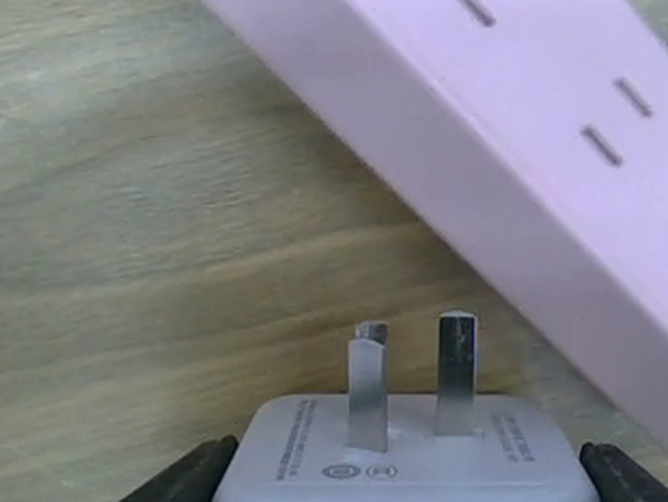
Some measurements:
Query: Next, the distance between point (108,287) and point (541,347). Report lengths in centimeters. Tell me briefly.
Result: Roughly 8.5 cm.
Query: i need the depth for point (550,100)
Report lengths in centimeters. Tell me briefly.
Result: Roughly 12.3 cm from the viewpoint.
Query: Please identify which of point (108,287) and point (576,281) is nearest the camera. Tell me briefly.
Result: That's point (576,281).
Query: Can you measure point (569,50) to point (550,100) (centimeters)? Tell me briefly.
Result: About 0.9 cm apart.
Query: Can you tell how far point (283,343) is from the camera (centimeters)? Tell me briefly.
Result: It's roughly 16.7 cm from the lens.
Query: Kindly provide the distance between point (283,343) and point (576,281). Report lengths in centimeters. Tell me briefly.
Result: Approximately 6.4 cm.
